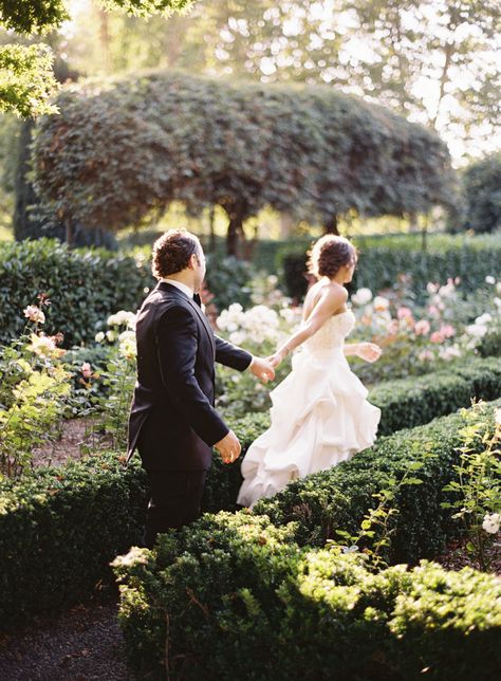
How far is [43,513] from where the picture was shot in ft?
11.7

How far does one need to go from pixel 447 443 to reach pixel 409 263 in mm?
10534

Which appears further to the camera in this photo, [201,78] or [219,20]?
[219,20]

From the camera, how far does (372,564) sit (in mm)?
3576

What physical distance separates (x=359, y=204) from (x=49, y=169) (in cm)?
693

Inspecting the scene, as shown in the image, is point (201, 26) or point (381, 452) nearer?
point (381, 452)

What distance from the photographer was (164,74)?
36.2ft

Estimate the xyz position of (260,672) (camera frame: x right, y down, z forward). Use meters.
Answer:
(0.04, 1.16, 2.63)

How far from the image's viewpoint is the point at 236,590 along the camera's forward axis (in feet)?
9.64

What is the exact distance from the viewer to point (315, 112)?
1346 centimetres

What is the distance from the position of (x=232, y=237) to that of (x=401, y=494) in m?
10.1

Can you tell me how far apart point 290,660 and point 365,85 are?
2288 cm

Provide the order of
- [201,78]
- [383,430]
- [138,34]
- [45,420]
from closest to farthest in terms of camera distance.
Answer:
1. [45,420]
2. [383,430]
3. [201,78]
4. [138,34]

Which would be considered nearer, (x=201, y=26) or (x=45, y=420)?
(x=45, y=420)

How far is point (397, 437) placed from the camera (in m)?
4.89

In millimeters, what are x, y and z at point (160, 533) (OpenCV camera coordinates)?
(-410, 875, 3424)

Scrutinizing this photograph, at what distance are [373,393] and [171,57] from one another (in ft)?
59.2

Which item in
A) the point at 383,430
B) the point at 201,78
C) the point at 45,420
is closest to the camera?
the point at 45,420

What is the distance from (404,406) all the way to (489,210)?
61.6 feet

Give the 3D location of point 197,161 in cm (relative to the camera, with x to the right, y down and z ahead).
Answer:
(-79, -265, 1115)

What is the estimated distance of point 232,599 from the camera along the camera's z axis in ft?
9.34

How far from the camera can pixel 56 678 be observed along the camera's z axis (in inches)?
127

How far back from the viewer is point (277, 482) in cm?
446
